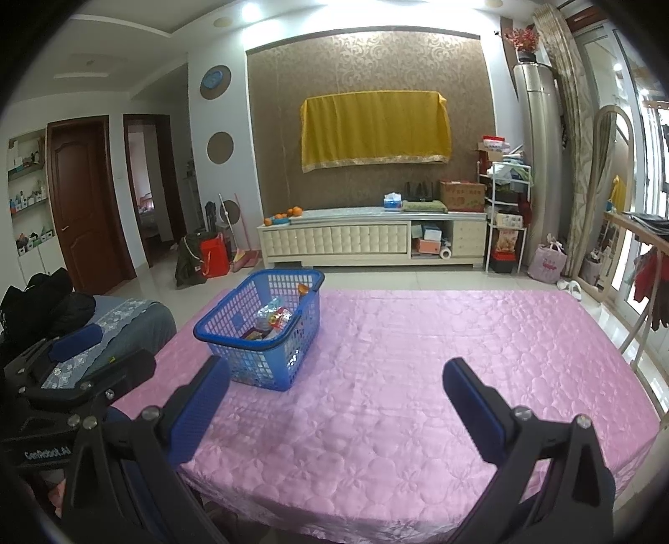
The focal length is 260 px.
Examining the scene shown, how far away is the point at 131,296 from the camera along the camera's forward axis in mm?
1891

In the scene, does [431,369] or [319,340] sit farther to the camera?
[319,340]

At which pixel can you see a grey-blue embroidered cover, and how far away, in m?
(121, 322), 0.654 m

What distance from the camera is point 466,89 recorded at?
1.381 meters

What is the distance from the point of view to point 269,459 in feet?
0.948

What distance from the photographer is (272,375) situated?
38.4 cm

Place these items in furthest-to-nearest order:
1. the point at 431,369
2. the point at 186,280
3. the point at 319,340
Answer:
the point at 186,280 → the point at 319,340 → the point at 431,369

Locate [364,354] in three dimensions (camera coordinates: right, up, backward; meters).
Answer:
(0.055, -0.134, -0.478)

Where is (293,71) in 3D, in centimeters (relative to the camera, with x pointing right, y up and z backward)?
(-34.3, 173.6, -153.6)

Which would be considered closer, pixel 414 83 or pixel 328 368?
pixel 328 368

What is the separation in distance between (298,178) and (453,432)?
207.2 centimetres

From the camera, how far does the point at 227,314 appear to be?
0.473 metres

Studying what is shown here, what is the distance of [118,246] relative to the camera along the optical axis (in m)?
2.127

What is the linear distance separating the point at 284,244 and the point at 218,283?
0.636m

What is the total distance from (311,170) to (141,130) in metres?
3.232

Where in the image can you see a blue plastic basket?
[261, 331]

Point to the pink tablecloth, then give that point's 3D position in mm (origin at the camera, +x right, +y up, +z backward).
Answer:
(439,356), at (198, -137, -448)

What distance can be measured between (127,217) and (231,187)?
58.87 inches

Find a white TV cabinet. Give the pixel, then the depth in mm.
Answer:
(372,239), 1765 mm

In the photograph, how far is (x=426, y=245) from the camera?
1727 mm

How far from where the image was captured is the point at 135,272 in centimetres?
236.6
